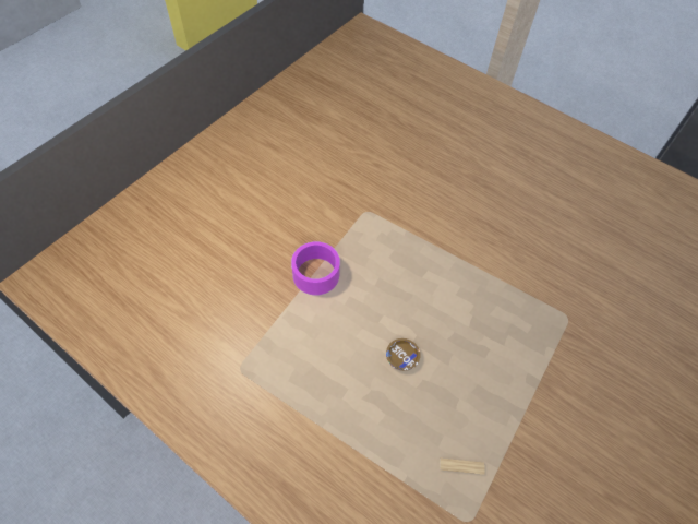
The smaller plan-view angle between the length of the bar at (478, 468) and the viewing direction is 87°.
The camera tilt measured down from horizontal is 57°.
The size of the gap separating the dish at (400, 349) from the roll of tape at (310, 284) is 6 inches.
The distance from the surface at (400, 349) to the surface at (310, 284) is 8 inches.
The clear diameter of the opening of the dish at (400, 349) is 2 inches.
